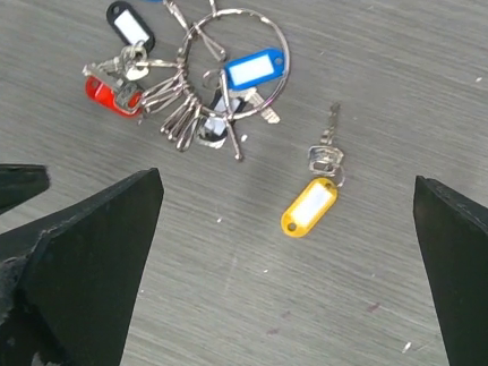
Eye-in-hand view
If a crop box centered on the red-tagged key at (123, 102) were slid until it was centered on the yellow tag at (311, 204), would it slide left or right?
A. right B. left
Answer:
A. right
Reading the picture like a line of English text, which of the red-tagged key at (123, 102) or the yellow tag at (311, 204) would you reach last?
A. the red-tagged key B. the yellow tag
Answer:
B. the yellow tag
